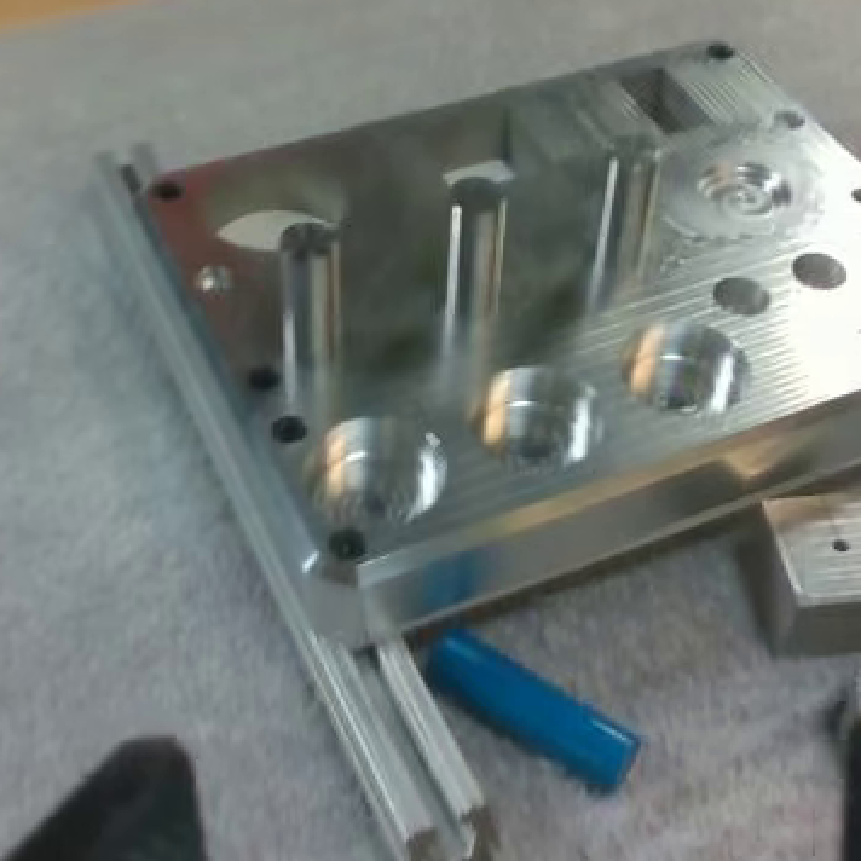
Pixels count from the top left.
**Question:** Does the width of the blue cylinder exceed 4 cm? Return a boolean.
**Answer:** false

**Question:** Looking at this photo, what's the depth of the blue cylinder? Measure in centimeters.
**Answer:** I'd say 42.8 cm.

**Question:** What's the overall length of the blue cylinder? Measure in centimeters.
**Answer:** Maybe 6.7 cm.

